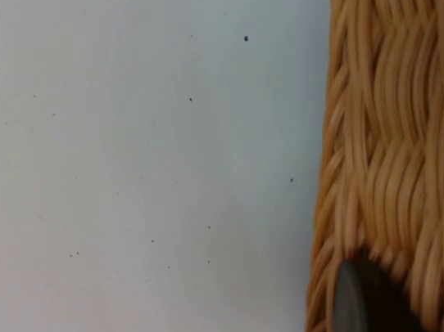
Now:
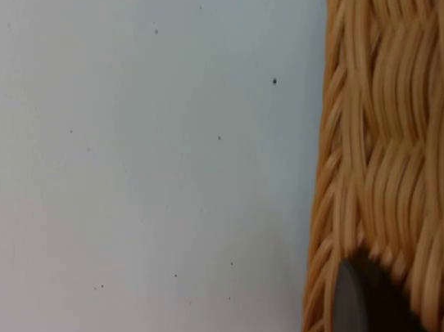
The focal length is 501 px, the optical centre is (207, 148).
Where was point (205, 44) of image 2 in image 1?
[172, 4]
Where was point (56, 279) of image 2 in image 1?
[28, 245]
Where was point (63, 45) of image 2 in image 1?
[23, 9]
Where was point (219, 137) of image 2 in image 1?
[191, 100]
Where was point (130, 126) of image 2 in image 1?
[97, 90]
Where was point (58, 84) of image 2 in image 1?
[20, 49]
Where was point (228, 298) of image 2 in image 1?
[205, 258]
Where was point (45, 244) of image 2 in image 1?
[15, 211]
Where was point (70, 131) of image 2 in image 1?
[35, 97]
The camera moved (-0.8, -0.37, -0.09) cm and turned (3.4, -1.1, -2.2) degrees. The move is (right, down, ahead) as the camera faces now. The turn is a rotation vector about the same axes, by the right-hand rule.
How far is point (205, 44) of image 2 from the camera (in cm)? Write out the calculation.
Same point in image 1: (172, 4)
Lens distortion: small
Corrected for the turn = (172, 4) rotated by (-3.4, 1.1, 2.2) degrees = (187, 35)
Parallax in x = 187 − 205 = -18 px
Pixels from centre = 187 − 207 = -20 px
Depth = (focal length × move right − pixels from centre × move ahead) / parallax = (501 × (-0.8) − (-20) × (-0.09)) / (-18) = (-400.8 − 1.8) / (-18) = -402.6 / (-18) = 22.4 cm
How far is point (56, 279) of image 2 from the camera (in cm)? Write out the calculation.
Same point in image 1: (28, 245)
Lens distortion: small
Corrected for the turn = (28, 245) rotated by (-3.4, 1.1, 2.2) degrees = (32, 269)
Parallax in x = 32 − 56 = -24 px
Pixels from centre = 32 − 207 = -175 px
Depth = (focal length × move right − pixels from centre × move ahead) / parallax = (501 × (-0.8) − (-175) × (-0.09)) / (-24) = (-400.8 − 15.75) / (-24) = -416.55 / (-24) = 17.4 cm
